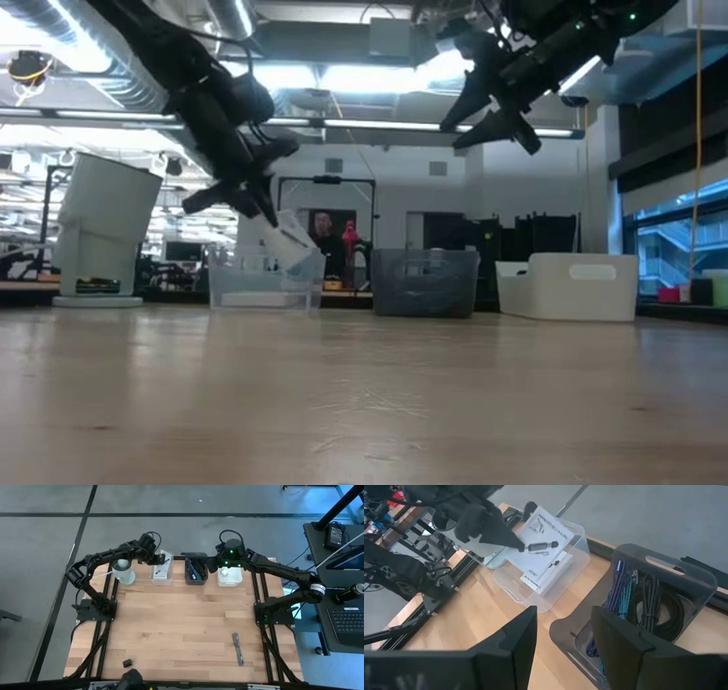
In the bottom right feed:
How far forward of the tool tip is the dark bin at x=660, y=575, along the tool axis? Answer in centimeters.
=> 17 centimeters.
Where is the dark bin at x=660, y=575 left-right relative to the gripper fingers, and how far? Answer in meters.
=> Right 0.17 meters.
